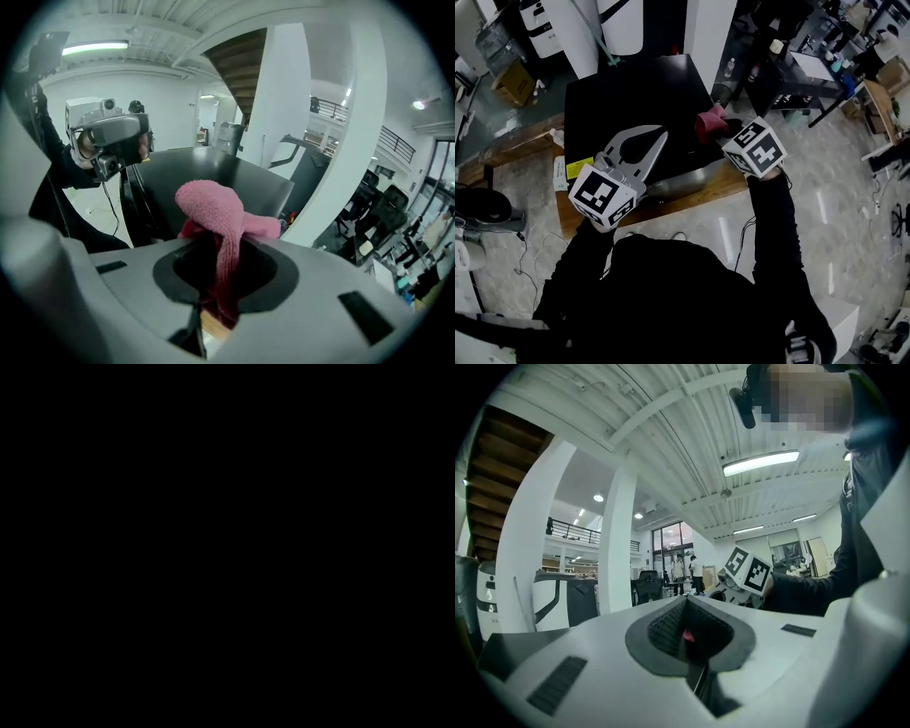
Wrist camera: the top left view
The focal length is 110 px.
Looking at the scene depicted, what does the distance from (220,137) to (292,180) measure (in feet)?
6.429

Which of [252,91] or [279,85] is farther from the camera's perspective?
[252,91]

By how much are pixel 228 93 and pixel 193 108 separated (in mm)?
1344

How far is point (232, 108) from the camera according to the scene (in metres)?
3.270

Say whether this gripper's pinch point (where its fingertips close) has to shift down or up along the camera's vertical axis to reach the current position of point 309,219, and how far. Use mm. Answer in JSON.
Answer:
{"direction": "down", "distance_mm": 267}

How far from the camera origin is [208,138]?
4575mm

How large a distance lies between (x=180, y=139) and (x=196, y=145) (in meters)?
0.878

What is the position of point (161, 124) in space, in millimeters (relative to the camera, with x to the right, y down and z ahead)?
(-1884, -1621, 2636)

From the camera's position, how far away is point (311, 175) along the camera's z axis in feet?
3.288

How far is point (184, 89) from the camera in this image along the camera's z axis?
8.331 ft

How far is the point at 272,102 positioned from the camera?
108.8 cm

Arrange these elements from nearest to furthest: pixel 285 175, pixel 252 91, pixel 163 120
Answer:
1. pixel 285 175
2. pixel 252 91
3. pixel 163 120

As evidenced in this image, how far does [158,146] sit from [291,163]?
3440 mm

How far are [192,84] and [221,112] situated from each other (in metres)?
1.443

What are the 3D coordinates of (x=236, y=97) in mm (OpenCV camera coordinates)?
(266, -2105, 2354)

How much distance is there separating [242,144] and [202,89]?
266.1 centimetres

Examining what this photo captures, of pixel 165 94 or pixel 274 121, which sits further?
pixel 165 94

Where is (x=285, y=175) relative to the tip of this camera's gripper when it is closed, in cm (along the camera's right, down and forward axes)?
(74.9, -11.0, 111.8)

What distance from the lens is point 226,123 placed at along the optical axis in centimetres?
235.1

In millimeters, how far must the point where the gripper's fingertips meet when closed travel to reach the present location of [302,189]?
1342

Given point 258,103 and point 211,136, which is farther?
point 211,136

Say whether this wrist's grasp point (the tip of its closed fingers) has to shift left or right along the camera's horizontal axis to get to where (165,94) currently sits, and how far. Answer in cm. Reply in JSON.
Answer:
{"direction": "left", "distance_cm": 166.6}

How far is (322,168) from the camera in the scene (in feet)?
2.939

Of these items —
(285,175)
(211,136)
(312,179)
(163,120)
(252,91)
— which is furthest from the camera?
(211,136)

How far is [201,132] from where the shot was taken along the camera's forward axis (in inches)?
170.71

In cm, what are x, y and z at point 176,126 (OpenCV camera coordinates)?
(-156.8, -166.2, 299.4)

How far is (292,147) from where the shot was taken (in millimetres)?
1116
